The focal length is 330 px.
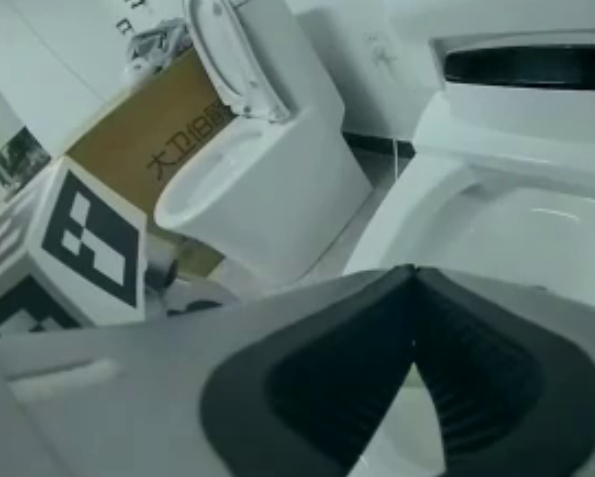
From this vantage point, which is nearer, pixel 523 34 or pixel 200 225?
pixel 523 34

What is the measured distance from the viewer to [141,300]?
0.167m

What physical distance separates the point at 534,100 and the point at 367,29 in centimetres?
53.9

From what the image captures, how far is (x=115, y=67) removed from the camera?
12.186 ft

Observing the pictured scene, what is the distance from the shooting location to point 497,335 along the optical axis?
7.0 cm

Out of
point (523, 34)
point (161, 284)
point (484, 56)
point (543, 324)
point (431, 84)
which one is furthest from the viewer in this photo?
point (431, 84)

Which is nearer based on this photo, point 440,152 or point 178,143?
point 440,152

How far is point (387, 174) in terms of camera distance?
3.496 feet

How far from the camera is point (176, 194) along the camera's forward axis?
1020 millimetres

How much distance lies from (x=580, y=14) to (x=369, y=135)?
0.900m

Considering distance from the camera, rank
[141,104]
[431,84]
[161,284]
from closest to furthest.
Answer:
[161,284] → [431,84] → [141,104]

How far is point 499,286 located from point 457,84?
0.357 metres

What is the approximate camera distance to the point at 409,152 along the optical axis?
981 mm

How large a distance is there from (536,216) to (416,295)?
1.463 feet

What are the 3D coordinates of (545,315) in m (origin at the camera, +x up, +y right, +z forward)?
(-0.023, 0.057, 0.069)

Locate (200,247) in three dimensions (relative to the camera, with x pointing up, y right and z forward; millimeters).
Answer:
(-40, -364, 1354)

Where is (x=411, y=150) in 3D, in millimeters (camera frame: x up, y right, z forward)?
(259, 342, 957)

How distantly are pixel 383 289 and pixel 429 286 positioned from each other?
13 mm

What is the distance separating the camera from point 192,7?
2.570 feet

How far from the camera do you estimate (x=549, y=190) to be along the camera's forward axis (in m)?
0.389

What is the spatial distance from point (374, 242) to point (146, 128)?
3.055ft

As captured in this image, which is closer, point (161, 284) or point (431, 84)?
point (161, 284)

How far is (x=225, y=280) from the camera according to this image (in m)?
1.350
